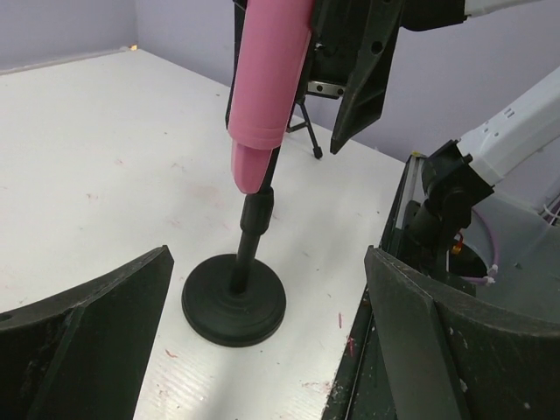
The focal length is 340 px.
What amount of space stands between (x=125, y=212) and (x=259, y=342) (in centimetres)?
23.2

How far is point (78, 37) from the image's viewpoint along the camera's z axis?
0.729 m

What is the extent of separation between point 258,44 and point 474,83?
0.644 meters

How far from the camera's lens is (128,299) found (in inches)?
4.29

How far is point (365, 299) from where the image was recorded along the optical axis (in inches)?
16.28

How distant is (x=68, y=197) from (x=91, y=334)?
39.7 cm

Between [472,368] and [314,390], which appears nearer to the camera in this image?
[472,368]

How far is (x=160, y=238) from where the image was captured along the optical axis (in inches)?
16.03

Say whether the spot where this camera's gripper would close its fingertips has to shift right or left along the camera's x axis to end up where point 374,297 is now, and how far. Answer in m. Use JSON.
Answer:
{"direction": "right", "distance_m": 0.043}

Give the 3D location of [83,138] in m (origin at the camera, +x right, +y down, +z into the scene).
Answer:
(-0.302, -0.115, 0.516)

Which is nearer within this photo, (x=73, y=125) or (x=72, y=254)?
(x=72, y=254)

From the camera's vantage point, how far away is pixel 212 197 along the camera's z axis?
0.487 metres

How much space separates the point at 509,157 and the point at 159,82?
0.661 m

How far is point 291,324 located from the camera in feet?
1.189

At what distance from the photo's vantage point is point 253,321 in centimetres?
34.0

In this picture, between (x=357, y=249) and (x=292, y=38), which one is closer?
(x=292, y=38)

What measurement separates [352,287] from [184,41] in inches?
28.84

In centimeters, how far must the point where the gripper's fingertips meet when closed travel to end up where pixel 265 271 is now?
24.9

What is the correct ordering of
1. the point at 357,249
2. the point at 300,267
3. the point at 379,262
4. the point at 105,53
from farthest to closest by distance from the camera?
1. the point at 105,53
2. the point at 357,249
3. the point at 300,267
4. the point at 379,262

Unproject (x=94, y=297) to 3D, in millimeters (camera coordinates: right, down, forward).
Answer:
(-50, 22, 91)

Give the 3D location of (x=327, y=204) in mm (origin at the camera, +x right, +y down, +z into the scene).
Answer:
(72, -15, 543)

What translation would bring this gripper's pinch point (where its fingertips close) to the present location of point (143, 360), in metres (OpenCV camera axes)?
(-0.043, 0.034, -0.028)

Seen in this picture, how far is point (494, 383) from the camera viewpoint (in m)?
0.060

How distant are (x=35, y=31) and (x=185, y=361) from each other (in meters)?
0.702

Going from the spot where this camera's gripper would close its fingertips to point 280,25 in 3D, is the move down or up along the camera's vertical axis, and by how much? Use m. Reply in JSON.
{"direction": "up", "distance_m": 0.106}

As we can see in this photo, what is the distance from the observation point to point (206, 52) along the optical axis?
2.707ft

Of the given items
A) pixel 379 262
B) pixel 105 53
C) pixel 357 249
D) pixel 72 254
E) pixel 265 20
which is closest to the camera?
pixel 379 262
